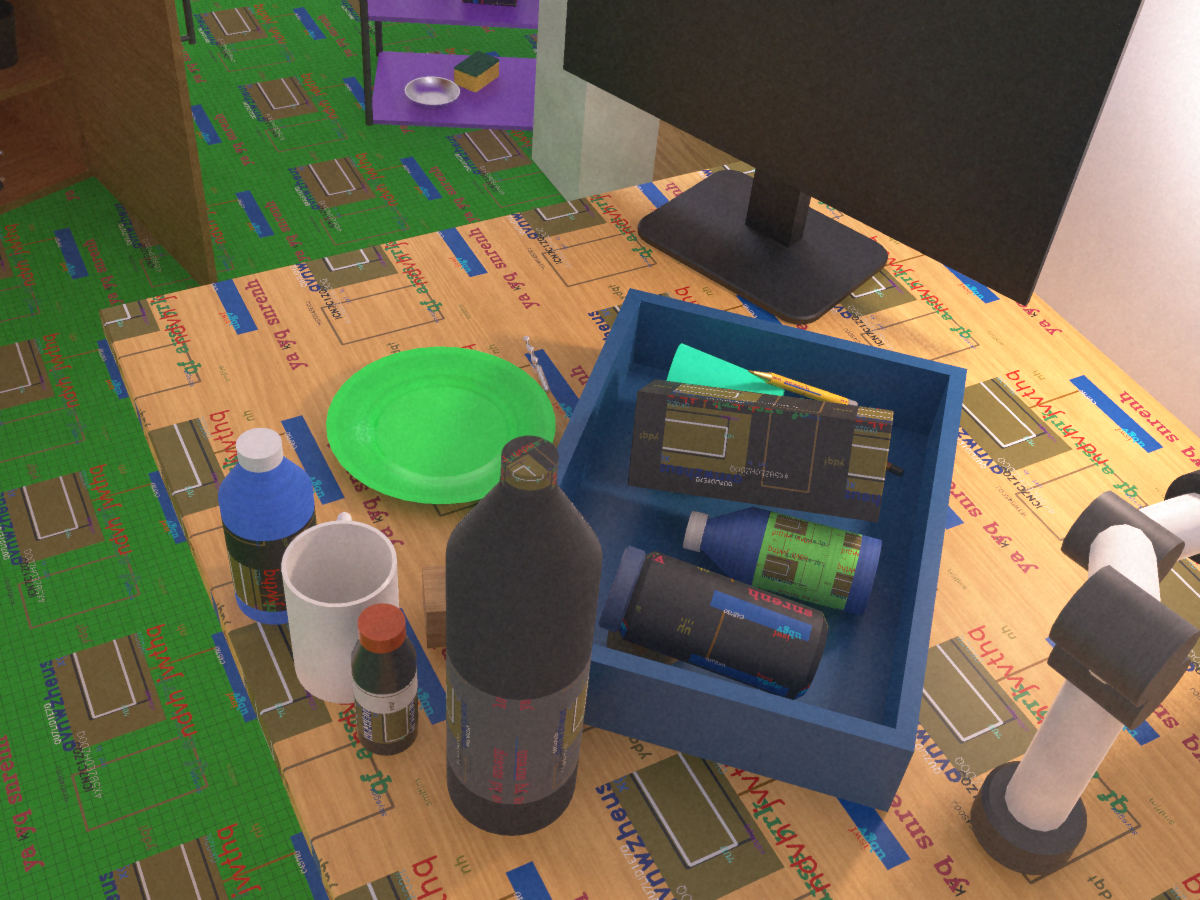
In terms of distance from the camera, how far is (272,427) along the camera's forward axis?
113.7 cm

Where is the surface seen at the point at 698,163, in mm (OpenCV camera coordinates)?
(172, -500, 2343)

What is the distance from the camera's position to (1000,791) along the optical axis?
89.7cm

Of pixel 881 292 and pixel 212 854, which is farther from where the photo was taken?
pixel 212 854

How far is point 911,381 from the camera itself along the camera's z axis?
1154 mm

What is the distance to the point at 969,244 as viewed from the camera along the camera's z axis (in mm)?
1204

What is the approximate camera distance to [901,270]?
1.367 meters

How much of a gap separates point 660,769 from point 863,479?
25.9 cm

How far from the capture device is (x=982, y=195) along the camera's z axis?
1.169m

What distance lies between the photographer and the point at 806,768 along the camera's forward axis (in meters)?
0.912

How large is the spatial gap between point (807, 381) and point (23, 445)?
128.5 cm

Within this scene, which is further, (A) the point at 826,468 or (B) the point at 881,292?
(B) the point at 881,292

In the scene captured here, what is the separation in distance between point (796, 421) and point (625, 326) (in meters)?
0.216

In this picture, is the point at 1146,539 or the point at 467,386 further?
the point at 467,386

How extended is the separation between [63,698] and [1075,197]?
1.301m

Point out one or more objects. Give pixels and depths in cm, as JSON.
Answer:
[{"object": "plate", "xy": [434, 422], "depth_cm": 115.1}, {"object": "bottle", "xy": [518, 645], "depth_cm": 74.0}]

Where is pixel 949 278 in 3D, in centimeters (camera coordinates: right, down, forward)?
(35.5, -17.4, 136.4)

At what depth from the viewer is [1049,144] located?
1.103m
